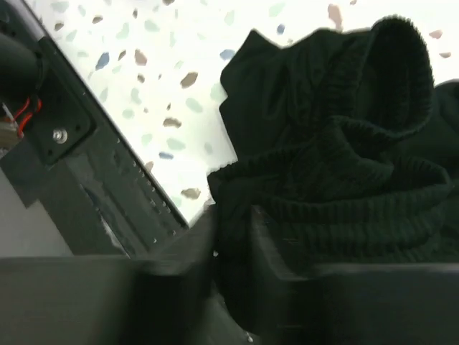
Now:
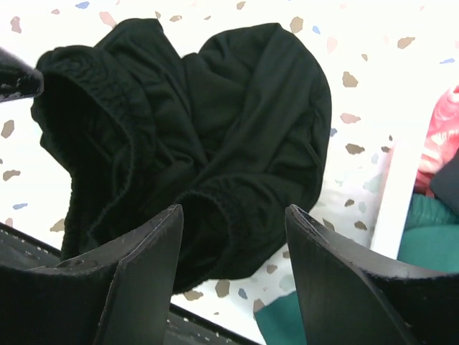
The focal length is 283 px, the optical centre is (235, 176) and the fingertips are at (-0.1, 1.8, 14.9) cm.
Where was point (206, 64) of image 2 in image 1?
[439, 110]
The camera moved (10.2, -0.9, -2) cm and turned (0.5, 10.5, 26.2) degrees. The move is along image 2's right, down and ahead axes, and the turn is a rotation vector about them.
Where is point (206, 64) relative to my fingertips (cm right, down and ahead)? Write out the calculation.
Same point in image 1: (439, 110)
Lens distortion: small
With the camera's turn undone = (439, 110) rotated by (-0.5, -10.5, -26.2) degrees = (327, 54)
Shift in x = 327 - 206 = 121 px
Pixels from centre = 327 - 235 = 92 px
Depth = (focal length · move right - pixels from centre · move ahead) / shift = (283 · 10.2 - 92 · (-2)) / 121 = (2886.6 - (-184)) / 121 = 3070.6 / 121 = 25.4 cm
Right of the camera = (x - centre x) · depth / focal length = (206 - 235) · 25.4 / 283 = -2.6 cm
Down from the camera = (y - centre y) · depth / focal length = (64 - 176) · 25.4 / 283 = -10.1 cm
From the fingertips = (right, down, depth) - fingertips = (-2.6, -10.1, 25.4) - (-0.1, 1.8, 14.9) = (-2.5, -11.9, 10.5) cm
Between the fingers? no
